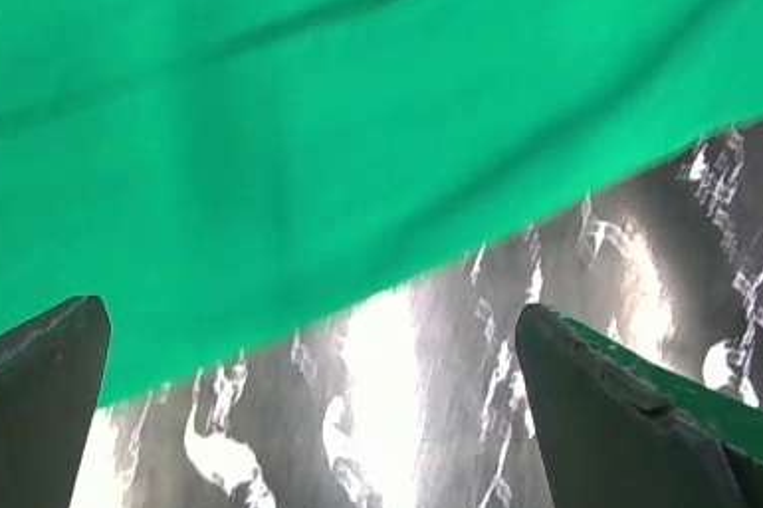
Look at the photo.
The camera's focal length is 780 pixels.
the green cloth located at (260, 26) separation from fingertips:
0.173m
